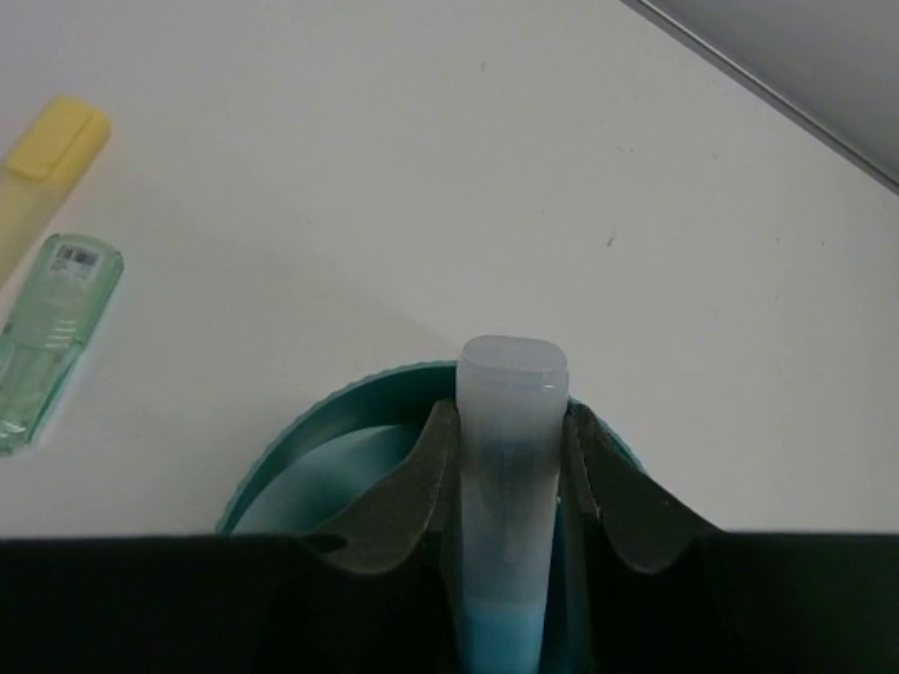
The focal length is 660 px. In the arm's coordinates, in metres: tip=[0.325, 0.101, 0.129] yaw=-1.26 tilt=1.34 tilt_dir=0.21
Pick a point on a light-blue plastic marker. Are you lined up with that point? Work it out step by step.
Light-blue plastic marker: pixel (514, 377)
Going straight down, the gripper lands at: (516, 422)
Offset right in the image ~ -0.007 m
Offset up in the image ~ 0.004 m
Image right, in the arm's axes = (cos(yaw), sin(yaw)) = (cos(-1.26), sin(-1.26)) = (0.306, -0.952)
Image up, in the arm's axes = (-sin(yaw), cos(yaw)) = (0.952, 0.306)
Move = offset right * image right + offset up * image up = -0.007 * (0.306, -0.952) + 0.004 * (0.952, 0.306) = (0.002, 0.008) m
Goal = tip + move = (0.325, 0.101) + (0.002, 0.008) = (0.327, 0.109) m
Distance to move = sqrt(0.002**2 + 0.008**2) = 0.008 m
Lined up (within 0.02 m)? 0.008 < 0.02, so yes
